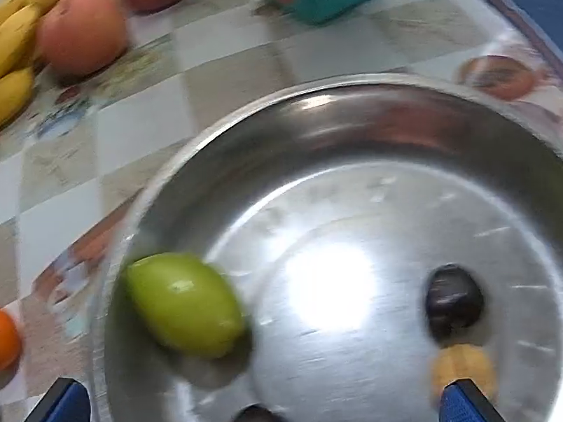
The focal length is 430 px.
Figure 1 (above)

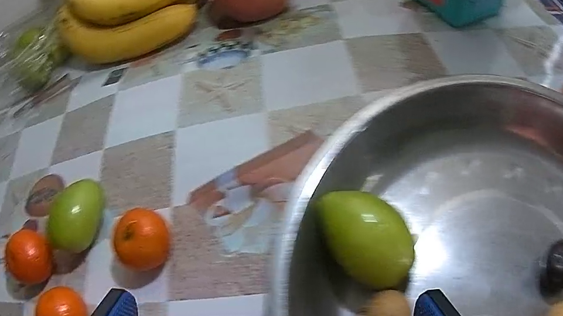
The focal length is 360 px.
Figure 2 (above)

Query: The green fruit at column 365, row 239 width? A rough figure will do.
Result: around 36mm
